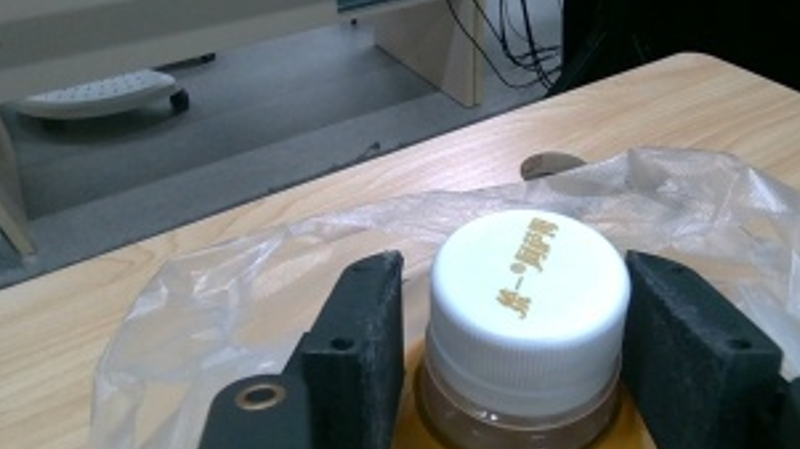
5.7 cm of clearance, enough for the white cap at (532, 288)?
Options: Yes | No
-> Yes
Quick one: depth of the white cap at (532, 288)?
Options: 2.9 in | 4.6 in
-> 2.9 in
